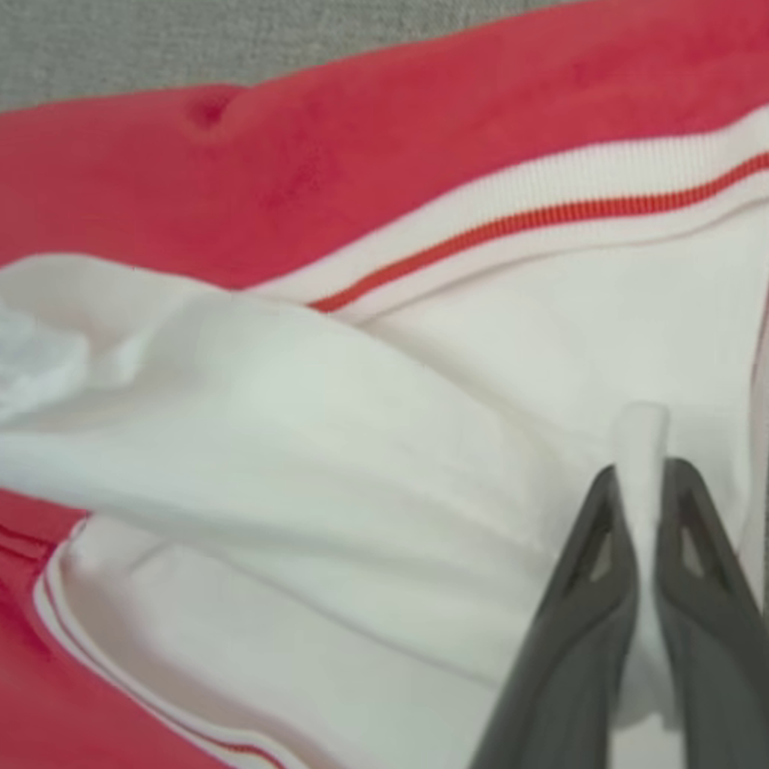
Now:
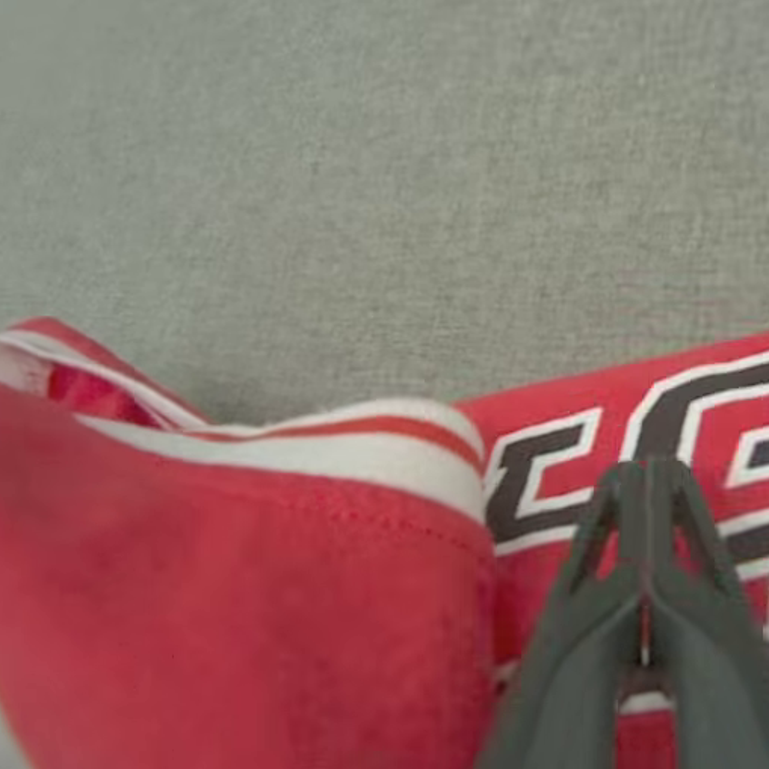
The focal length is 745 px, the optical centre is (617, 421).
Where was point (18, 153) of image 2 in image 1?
out of view
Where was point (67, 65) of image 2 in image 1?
out of view
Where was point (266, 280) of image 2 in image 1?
out of view
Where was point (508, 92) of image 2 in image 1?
out of view
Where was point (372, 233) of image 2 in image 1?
out of view
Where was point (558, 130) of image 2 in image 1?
out of view
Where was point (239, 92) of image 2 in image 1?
out of view
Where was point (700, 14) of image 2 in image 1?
out of view
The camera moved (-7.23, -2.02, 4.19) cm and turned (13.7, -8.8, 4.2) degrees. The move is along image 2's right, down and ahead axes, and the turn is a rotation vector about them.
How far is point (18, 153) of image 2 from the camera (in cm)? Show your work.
Same point in image 1: out of view, so can't triangulate
Depth: about 30.7 cm
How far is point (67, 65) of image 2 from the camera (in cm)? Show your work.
Same point in image 1: out of view, so can't triangulate
Depth: about 31.5 cm
